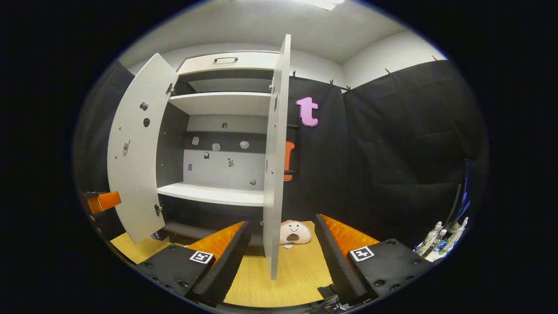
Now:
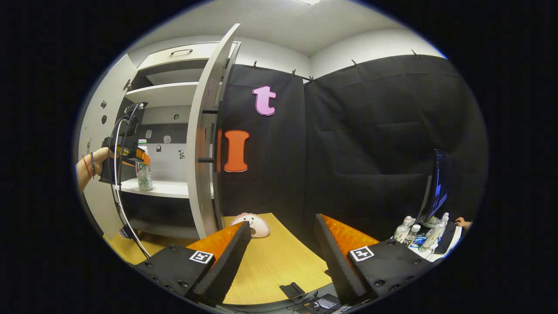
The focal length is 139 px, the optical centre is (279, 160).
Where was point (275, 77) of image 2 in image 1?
[314, 87]
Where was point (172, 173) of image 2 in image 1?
[221, 180]
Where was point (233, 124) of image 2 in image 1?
hidden
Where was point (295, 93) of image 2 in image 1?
[335, 104]
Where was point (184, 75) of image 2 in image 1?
[230, 84]
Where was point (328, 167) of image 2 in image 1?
[369, 177]
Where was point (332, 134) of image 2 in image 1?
[373, 145]
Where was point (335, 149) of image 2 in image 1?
[376, 159]
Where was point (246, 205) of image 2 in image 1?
[292, 212]
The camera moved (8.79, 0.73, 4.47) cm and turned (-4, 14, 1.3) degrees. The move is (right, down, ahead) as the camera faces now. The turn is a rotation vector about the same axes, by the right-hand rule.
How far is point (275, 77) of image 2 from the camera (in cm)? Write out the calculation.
Match in image 1: (314, 87)
Lens distortion: too large to triangulate
Estimated depth: about 117.0 cm
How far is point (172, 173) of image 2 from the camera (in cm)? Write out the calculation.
Match in image 1: (221, 180)
Lens distortion: too large to triangulate
Estimated depth: about 63.9 cm
